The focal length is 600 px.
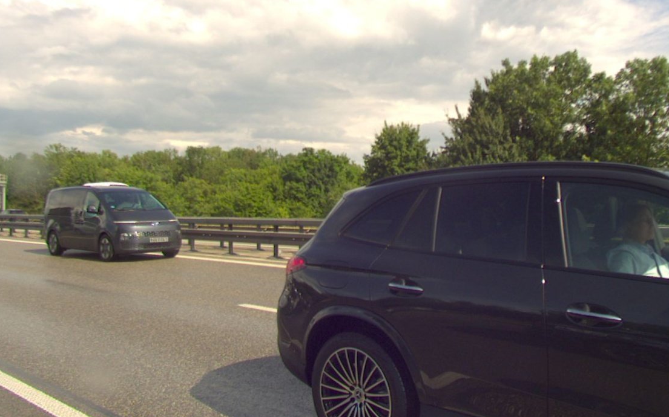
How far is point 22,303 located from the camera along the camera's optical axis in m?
9.28

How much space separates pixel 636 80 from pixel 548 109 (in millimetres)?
5553

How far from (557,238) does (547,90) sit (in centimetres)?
3648

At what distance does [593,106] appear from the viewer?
3699 cm

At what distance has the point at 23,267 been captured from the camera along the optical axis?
14.8m

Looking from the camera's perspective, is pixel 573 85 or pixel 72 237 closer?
pixel 72 237

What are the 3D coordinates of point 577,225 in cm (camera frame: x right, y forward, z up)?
(154, 378, -10)

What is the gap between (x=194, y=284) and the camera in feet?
36.4

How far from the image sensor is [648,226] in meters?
2.57

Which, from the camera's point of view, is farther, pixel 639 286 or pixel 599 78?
pixel 599 78

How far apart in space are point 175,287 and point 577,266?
8.44 m

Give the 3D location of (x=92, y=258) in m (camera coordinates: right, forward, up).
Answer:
(-6.21, 15.81, -1.24)

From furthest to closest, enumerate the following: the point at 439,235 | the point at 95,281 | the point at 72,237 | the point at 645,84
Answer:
the point at 645,84
the point at 72,237
the point at 95,281
the point at 439,235

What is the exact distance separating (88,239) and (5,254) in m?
4.98

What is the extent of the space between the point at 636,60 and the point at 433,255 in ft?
121

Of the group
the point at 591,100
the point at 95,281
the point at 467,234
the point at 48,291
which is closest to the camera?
the point at 467,234

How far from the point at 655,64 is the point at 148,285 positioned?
112 ft

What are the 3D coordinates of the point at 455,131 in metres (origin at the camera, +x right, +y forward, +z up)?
(8.40, 41.28, 5.19)

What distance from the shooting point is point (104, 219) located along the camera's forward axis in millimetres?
15779

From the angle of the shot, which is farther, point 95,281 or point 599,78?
point 599,78

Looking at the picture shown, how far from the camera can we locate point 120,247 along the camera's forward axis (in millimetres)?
15533

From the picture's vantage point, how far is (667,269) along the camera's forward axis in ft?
12.0

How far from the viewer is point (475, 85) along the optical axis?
43982mm
